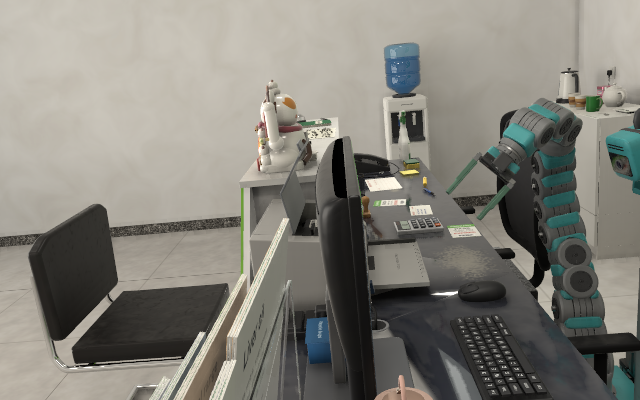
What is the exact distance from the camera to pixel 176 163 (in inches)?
186.05

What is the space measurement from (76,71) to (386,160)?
119.29 inches

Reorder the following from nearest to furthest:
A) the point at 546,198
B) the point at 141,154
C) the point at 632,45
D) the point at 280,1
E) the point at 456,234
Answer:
the point at 546,198
the point at 456,234
the point at 632,45
the point at 280,1
the point at 141,154

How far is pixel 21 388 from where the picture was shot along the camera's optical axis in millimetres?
2580

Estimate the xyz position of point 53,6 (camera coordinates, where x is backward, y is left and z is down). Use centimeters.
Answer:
(-444.0, 210.5, -152.9)

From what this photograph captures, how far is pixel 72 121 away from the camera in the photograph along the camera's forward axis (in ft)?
15.295

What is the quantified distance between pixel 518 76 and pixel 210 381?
14.909ft

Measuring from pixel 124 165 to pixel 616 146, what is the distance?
165.06 inches

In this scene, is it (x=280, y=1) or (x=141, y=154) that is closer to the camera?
(x=280, y=1)

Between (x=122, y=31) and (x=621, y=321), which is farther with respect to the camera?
(x=122, y=31)

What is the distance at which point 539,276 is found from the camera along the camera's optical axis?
83.17 inches

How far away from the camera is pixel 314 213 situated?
1595 millimetres

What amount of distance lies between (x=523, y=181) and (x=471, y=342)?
46.77 inches

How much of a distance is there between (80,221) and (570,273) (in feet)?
5.401

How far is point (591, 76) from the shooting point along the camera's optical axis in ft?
13.877

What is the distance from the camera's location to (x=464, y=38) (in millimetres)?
4415

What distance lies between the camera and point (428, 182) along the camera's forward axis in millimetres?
2477

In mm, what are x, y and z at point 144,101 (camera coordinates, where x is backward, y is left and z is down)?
(-4605, 1438, -807)

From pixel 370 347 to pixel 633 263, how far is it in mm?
3107

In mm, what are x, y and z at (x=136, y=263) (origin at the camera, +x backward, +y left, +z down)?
(-4148, 1354, 469)

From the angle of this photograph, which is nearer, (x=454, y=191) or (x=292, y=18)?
(x=292, y=18)

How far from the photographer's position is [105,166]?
4.749m

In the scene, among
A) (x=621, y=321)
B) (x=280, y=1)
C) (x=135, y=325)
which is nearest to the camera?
(x=135, y=325)
